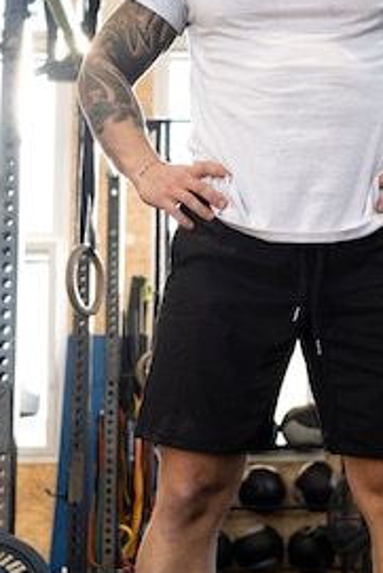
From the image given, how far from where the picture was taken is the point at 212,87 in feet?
5.34

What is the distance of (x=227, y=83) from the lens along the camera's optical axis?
5.30 ft

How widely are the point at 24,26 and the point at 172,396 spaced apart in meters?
2.47

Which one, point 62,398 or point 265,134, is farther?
point 62,398

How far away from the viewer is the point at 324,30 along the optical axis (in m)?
1.59

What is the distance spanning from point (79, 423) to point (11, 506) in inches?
26.7

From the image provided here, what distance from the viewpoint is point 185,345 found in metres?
1.53

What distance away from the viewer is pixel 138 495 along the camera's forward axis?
18.6 feet

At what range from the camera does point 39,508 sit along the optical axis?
24.9ft

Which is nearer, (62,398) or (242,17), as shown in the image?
(242,17)

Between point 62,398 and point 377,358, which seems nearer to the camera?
point 377,358

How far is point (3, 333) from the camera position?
11.6ft

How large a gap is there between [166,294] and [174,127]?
6649mm

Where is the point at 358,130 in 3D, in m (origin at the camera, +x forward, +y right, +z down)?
(1.56, 0.21, -0.19)

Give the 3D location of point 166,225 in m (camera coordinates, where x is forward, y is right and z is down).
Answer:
(5.99, -0.12, -0.29)

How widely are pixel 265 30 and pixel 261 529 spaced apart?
5.22 m

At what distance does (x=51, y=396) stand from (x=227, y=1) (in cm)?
638

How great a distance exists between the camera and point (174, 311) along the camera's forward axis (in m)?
1.56

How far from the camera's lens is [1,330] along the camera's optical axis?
3.54 metres

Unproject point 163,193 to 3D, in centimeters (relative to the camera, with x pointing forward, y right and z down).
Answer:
(154, -3, -11)

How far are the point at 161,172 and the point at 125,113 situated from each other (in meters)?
0.14
